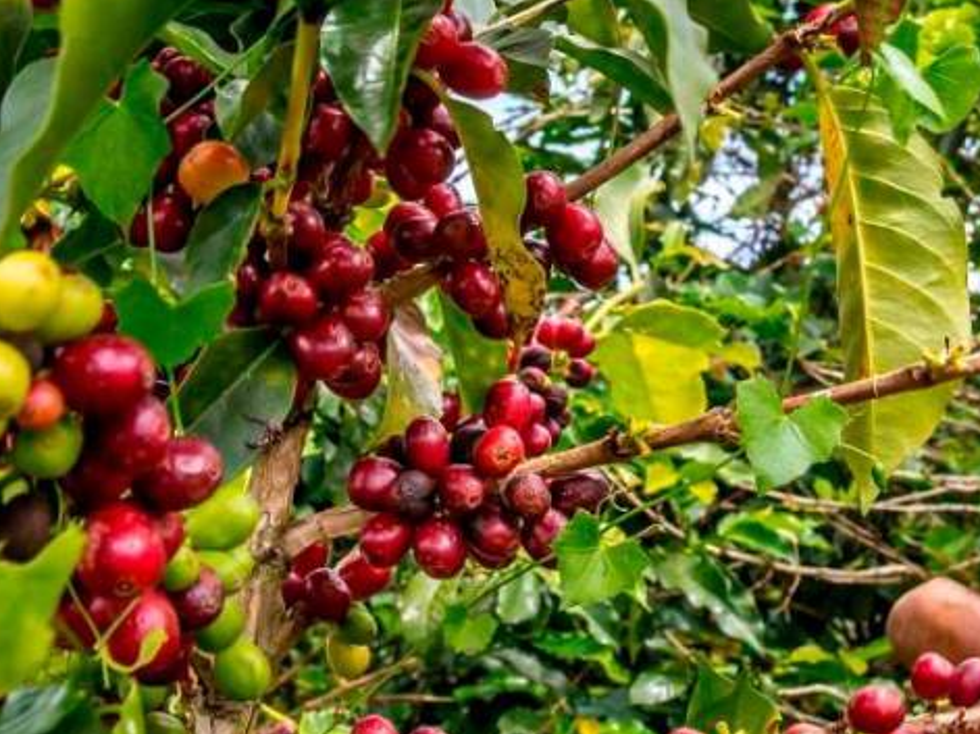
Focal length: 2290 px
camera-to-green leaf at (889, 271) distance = 87 centimeters
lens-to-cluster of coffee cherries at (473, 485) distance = 76 centimeters
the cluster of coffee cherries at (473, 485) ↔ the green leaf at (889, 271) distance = 19 centimeters
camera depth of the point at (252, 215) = 71 centimeters
